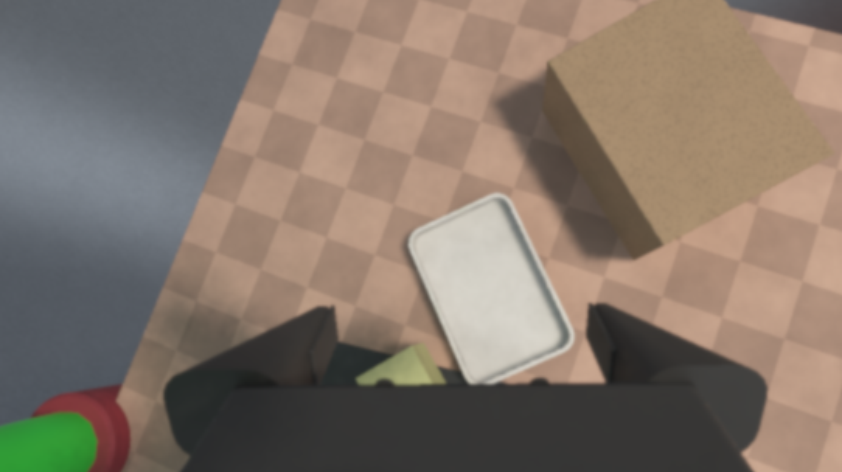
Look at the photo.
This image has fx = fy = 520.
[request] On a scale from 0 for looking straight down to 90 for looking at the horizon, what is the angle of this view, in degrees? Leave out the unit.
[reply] 14
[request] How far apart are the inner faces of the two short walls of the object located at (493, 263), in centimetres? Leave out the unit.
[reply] 13.1
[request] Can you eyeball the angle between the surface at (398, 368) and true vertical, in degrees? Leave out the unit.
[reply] 90
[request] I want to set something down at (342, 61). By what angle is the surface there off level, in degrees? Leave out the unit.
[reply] 0
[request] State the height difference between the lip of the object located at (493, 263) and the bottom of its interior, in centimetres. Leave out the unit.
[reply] 1.5
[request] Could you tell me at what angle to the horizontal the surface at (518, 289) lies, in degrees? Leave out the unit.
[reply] 0
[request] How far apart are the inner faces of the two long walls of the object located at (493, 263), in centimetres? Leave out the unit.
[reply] 8.6
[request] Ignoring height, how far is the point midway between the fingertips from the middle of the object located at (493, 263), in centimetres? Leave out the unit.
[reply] 2.4
